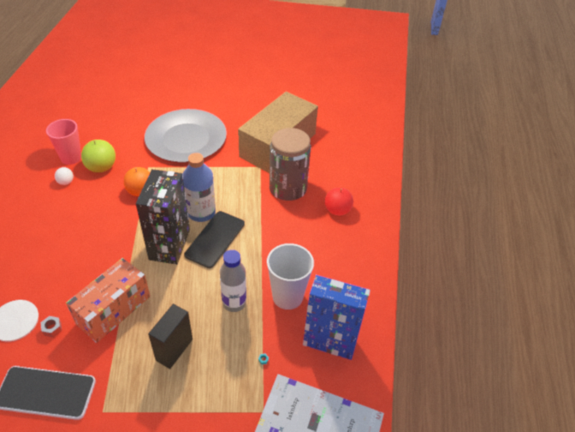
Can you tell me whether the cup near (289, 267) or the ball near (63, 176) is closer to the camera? The cup.
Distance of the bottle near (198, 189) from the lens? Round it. About 111 cm.
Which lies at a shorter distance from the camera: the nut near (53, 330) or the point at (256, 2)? The nut near (53, 330).
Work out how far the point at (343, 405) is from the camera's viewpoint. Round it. About 91 cm.
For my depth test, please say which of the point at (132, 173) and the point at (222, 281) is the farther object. The point at (132, 173).
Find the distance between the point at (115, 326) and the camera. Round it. About 100 cm.
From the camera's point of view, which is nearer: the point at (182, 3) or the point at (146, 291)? The point at (146, 291).
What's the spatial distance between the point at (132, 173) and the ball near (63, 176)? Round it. About 17 cm.
